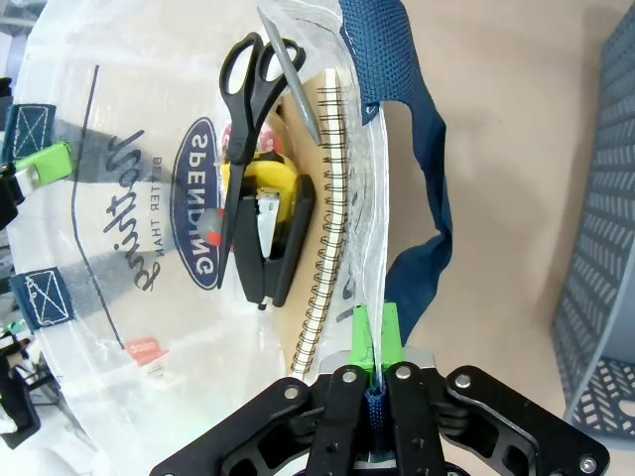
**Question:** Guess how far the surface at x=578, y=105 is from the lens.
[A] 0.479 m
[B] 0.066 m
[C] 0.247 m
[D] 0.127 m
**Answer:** [C]

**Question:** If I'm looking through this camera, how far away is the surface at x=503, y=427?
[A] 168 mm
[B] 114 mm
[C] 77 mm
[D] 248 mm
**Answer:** [C]

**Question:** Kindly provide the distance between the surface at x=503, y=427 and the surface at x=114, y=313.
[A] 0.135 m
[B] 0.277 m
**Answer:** [B]

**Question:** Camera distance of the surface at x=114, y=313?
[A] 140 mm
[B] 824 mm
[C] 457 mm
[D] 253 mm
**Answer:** [D]

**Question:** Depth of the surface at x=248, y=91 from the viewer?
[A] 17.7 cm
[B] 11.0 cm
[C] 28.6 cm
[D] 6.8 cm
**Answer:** [A]

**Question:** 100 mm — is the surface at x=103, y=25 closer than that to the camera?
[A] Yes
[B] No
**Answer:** [B]

